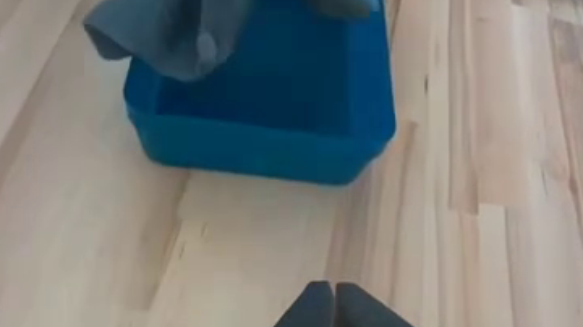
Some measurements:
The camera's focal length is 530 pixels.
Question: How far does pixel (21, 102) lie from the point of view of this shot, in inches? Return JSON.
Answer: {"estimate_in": 16.2}

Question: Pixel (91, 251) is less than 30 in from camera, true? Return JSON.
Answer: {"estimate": true}

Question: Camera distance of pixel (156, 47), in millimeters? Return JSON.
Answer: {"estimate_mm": 319}

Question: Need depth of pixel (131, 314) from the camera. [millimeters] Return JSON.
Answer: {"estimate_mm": 331}

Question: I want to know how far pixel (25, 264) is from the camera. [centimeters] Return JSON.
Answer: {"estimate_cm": 33.8}

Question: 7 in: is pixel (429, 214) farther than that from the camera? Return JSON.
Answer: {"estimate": true}

